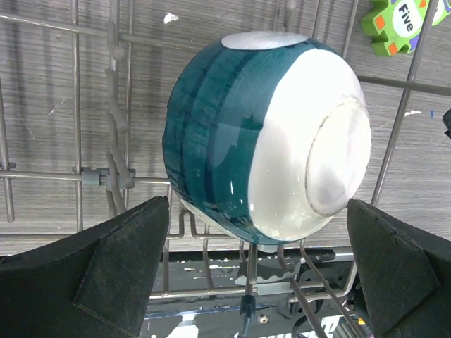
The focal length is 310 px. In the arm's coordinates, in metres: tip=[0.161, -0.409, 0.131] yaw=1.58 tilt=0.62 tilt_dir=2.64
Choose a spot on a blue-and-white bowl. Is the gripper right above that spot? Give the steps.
Blue-and-white bowl: at (266, 141)
Going straight down, the gripper lands at: (256, 207)
Error right in the picture ≈ -0.003 m
Error up in the picture ≈ 0.039 m
Picture right, in the arm's axes = (cos(yaw), sin(yaw)) = (cos(1.58), sin(1.58)) = (-0.009, 1.000)
Picture up, in the arm's axes = (-sin(yaw), cos(yaw)) = (-1.000, -0.009)
Move = error right × picture right + error up × picture up = -0.003 × (-0.009, 1.000) + 0.039 × (-1.000, -0.009) = (-0.039, -0.003) m
Target = tip + move = (0.161, -0.409) + (-0.039, -0.003) = (0.122, -0.412) m
Length of the move = √((-0.039)² + (-0.003)²) = 0.039 m
Lined up (within 0.02 m)? 0.039 ≥ 0.02, so no
